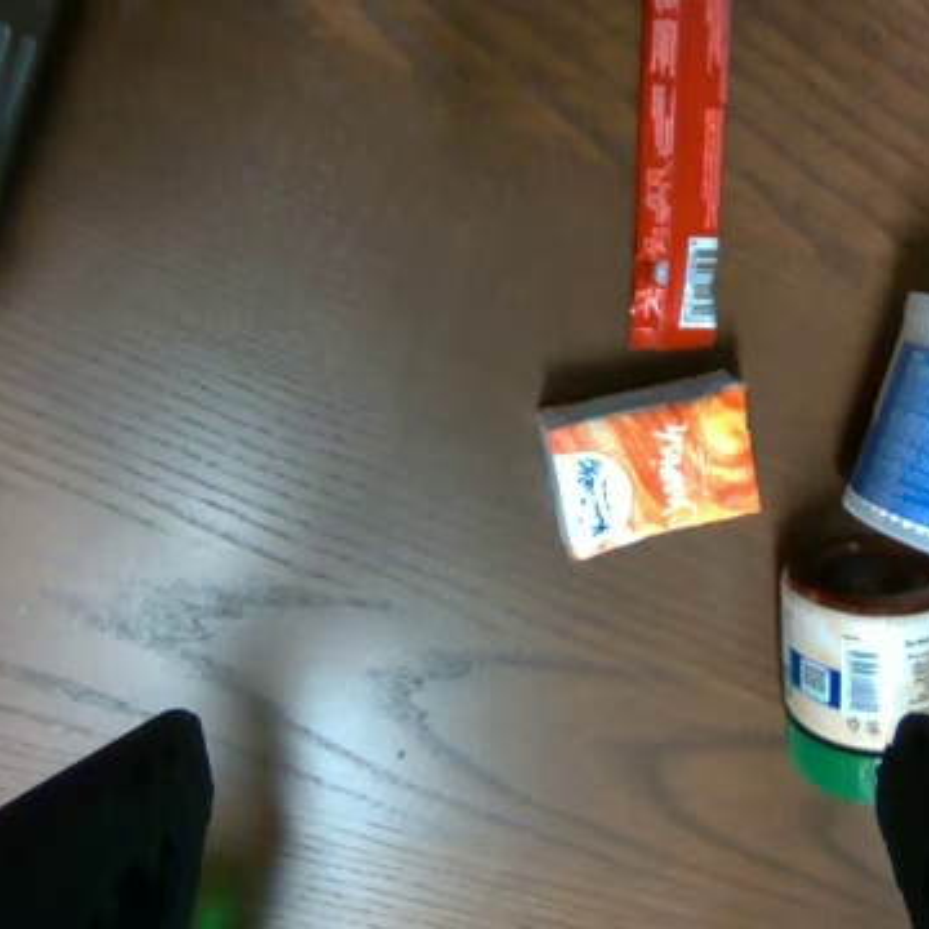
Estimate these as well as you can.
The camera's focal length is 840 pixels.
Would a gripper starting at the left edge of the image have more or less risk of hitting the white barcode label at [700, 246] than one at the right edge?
less

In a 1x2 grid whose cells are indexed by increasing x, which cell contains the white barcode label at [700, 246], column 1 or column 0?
column 1

